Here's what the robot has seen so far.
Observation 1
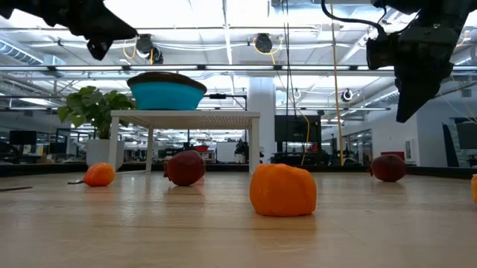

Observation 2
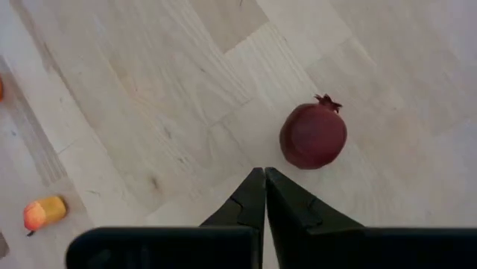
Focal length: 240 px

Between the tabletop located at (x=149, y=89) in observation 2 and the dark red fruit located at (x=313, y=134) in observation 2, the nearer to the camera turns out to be the dark red fruit.
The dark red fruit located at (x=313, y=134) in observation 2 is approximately 4.0 centimeters in width.
